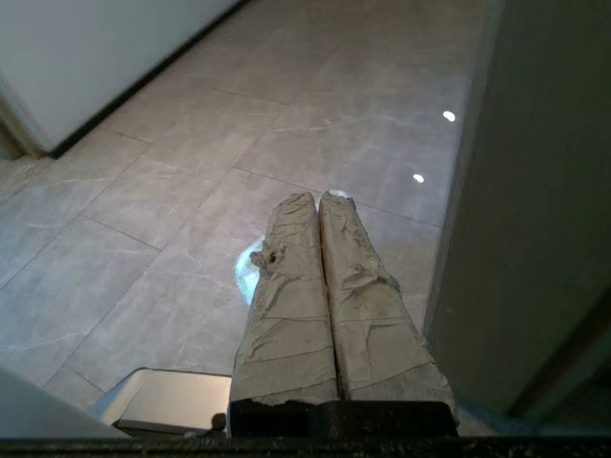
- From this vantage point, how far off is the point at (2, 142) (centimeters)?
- Its depth is about 158.8 centimeters.
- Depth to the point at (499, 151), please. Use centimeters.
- I'd say 42.6 centimeters.
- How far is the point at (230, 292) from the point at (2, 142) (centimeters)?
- Around 123.9 centimeters, point to point.
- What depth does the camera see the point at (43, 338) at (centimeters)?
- It's about 109.7 centimeters away.
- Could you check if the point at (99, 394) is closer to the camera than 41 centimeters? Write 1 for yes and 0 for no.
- 0
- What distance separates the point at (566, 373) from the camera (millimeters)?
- I'd estimate 675 millimeters.
